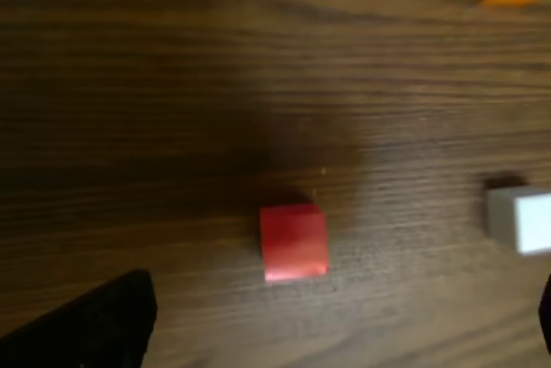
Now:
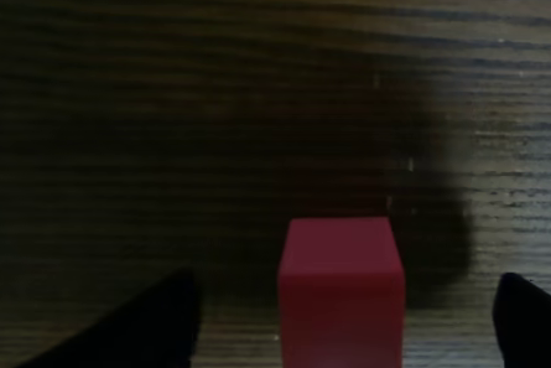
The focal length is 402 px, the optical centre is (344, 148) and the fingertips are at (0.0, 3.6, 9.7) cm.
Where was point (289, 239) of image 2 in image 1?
[263, 210]
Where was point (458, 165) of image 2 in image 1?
[349, 169]
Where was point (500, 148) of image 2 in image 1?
[370, 157]
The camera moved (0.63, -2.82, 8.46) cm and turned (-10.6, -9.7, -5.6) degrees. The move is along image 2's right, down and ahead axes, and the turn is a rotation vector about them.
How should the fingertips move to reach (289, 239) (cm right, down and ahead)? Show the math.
Same point in image 1: (263, 210)
Lens distortion: small
With the camera's turn undone = (263, 210) rotated by (10.6, 9.7, 5.6) degrees = (331, 130)
Shift in y = 130 - 239 = -109 px
Pixels from centre = 130 - 148 = -18 px
Depth = (focal length * move down - pixels from centre * move ahead) / shift = (402 * (-2.82) - (-18) * 8.46) / (-109) = (-1133.64 - (-152.28)) / (-109) = -981.36 / (-109) = 9.0 cm
Right of the camera = (x - centre x) * depth / focal length = (289 - 344) * 9.0 / 402 = -1.2 cm
Down from the camera = (y - centre y) * depth / focal length = (239 - 148) * 9.0 / 402 = 2.0 cm
From the fingertips = (right, down, depth) - fingertips = (-1.2, 2.0, 9.0) - (0.0, 3.6, 9.7) = (-1.2, -1.6, -0.7) cm
Between the fingers? maybe
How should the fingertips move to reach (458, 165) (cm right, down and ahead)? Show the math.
Same point in image 1: (349, 169)
Lens distortion: small
With the camera's turn undone = (349, 169) rotated by (10.6, 9.7, 5.6) degrees = (420, 98)
Shift in y = 98 - 165 = -67 px
Pixels from centre = 98 - 148 = -50 px
Depth = (focal length * move down - pixels from centre * move ahead) / shift = (402 * (-2.82) - (-50) * 8.46) / (-67) = (-1133.64 - (-423)) / (-67) = -710.64 / (-67) = 10.6 cm
Right of the camera = (x - centre x) * depth / focal length = (458 - 344) * 10.6 / 402 = 3.0 cm
Down from the camera = (y - centre y) * depth / focal length = (165 - 148) * 10.6 / 402 = 0.4 cm
From the fingertips = (right, down, depth) - fingertips = (3.0, 0.4, 10.6) - (0.0, 3.6, 9.7) = (3.0, -3.2, 0.9) cm
Between the fingers? no
